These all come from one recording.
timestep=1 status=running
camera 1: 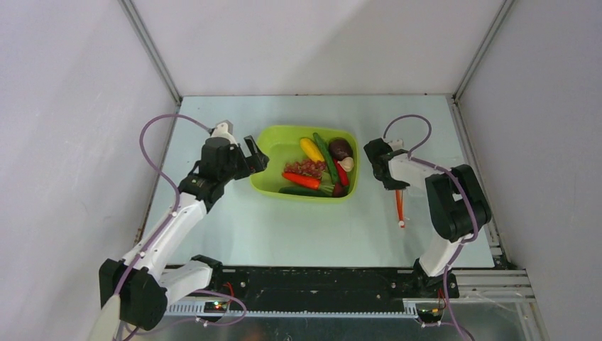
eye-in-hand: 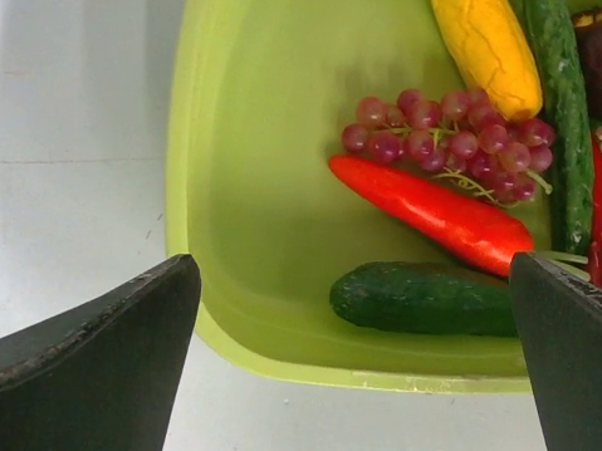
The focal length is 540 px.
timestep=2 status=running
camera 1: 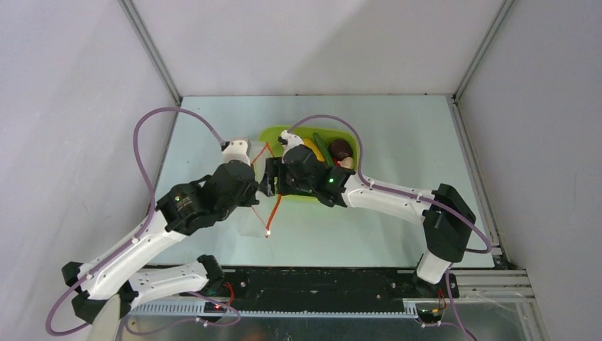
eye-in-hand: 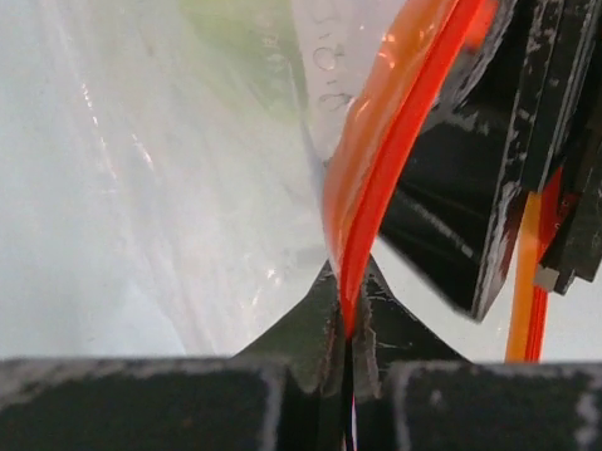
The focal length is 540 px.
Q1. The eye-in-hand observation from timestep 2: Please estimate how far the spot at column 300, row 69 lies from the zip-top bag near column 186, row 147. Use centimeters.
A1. 9.7

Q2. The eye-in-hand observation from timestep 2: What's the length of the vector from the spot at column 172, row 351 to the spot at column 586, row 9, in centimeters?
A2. 34.9

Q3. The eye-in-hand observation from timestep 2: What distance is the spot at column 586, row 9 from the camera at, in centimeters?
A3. 9.8

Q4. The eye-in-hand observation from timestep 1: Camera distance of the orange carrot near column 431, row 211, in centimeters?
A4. 32.4

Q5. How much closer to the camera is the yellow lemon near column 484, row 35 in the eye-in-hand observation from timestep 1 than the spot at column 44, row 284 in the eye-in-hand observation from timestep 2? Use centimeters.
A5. 5.5

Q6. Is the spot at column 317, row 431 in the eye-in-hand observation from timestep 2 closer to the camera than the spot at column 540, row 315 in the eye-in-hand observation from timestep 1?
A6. yes

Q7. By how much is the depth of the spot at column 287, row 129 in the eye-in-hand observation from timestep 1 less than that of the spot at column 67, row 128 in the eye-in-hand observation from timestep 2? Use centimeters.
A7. 6.0

